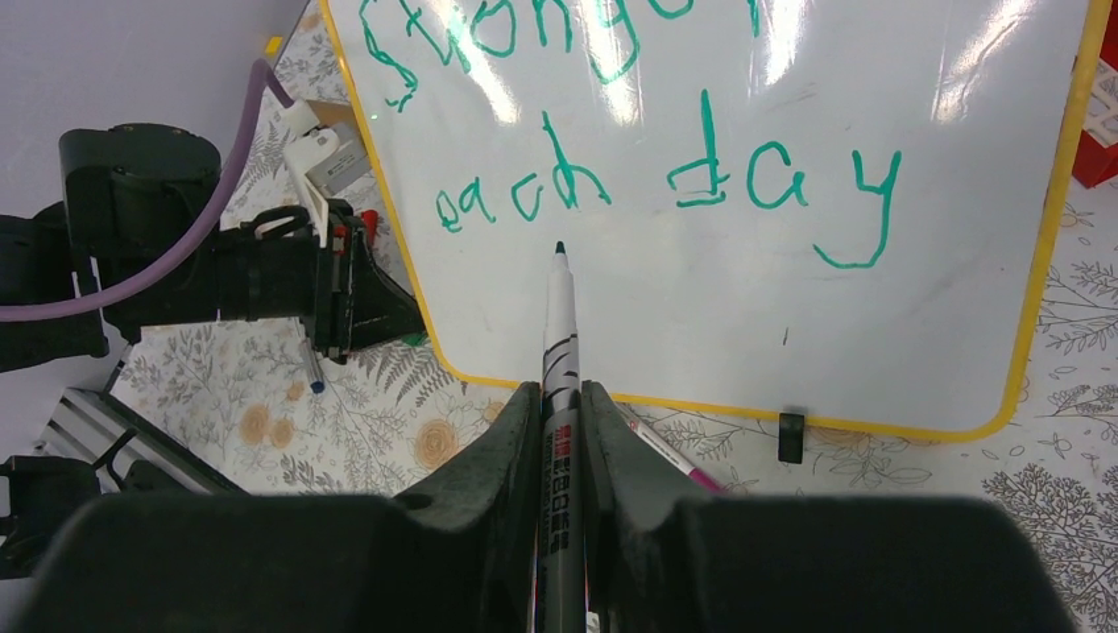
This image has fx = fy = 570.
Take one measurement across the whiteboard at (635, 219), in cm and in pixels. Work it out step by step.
Actual size ≈ 34.4 cm
Opposite edges: (393, 219), (1056, 219)
Size in pixels = 1056 - 393 = 663 px
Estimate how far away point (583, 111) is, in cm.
28.6
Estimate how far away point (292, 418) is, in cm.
52.2
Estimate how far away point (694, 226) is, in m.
0.294
